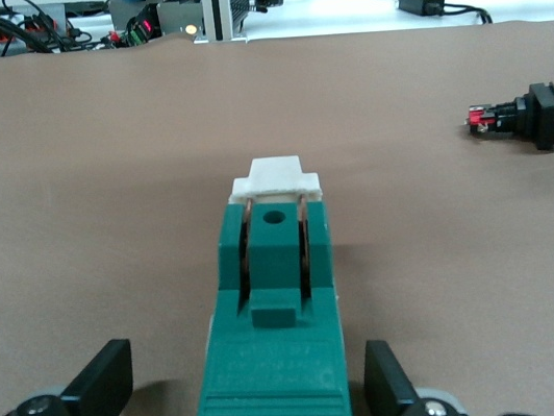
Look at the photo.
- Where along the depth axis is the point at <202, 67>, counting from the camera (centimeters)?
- Approximately 50.7cm.
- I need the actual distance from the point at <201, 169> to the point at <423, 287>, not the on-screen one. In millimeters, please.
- Approximately 172mm.
